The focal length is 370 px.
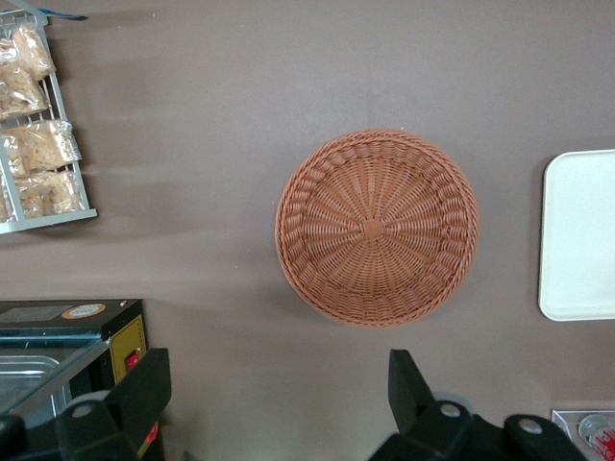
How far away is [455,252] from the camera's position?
55.3cm

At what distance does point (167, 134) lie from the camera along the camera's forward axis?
589 mm

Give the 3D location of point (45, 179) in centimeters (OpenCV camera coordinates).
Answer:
(-40.6, -8.7, 56.8)

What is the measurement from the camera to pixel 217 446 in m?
0.686

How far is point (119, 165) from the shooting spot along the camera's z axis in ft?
1.978

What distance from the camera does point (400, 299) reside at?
58.6 cm

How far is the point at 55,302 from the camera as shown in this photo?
0.638 meters

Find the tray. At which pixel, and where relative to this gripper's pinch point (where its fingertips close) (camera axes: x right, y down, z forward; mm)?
[581,240], offset (435, -45, 412)

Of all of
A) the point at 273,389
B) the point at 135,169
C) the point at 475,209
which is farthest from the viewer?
the point at 273,389

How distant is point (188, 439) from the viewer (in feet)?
2.254

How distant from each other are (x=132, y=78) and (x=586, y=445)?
37.73 inches

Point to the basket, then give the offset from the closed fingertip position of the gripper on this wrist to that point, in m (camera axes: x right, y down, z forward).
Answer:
(377, 228), offset (0.116, -0.064, 0.415)

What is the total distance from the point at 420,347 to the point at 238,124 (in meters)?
0.470

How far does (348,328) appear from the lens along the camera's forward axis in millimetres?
629

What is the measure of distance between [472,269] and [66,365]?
0.592m

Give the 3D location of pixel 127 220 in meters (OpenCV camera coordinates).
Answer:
(-0.305, -0.025, 0.619)

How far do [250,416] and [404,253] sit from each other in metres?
0.403

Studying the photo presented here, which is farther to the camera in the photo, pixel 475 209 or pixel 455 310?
pixel 455 310

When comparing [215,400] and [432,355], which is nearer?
[432,355]
